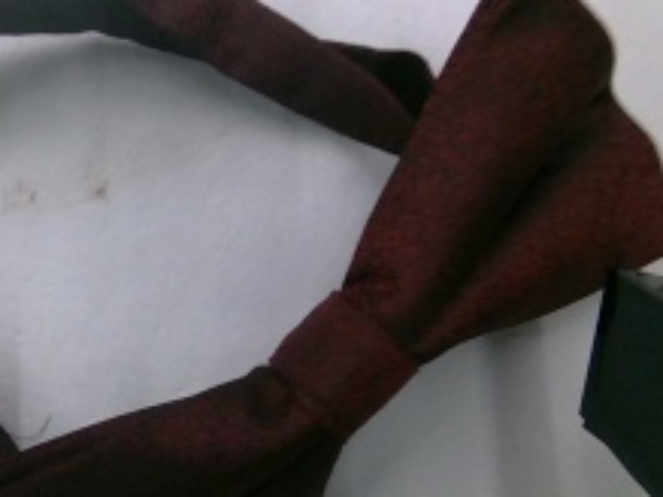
distant one of the spot at pixel (631,225), the spot at pixel (298,216): the spot at pixel (298,216)
range the spot at pixel (522,92) to the spot at pixel (13,422): 4 in
more remote of the spot at pixel (113,222) and the spot at pixel (522,92): the spot at pixel (113,222)
spatial distance the spot at pixel (298,216) to the spot at pixel (631,225): 2 in
